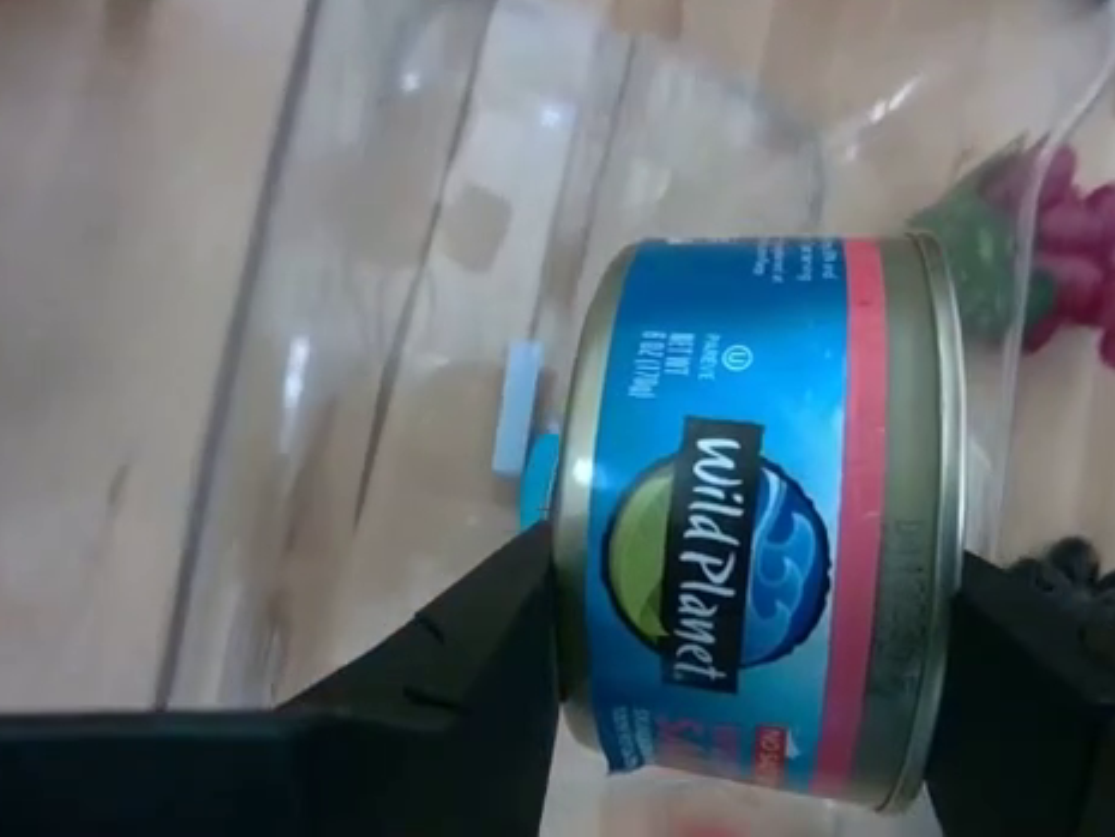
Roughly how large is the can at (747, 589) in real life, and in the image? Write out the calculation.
Physical size ≈ 6.8 cm
Edge pixels: (724, 778), (791, 240)
Apparent size = √((791 - 724)² + (778 - 240)²) = 542 px
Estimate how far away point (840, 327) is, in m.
0.088
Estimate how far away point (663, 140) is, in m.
0.246
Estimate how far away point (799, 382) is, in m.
0.085
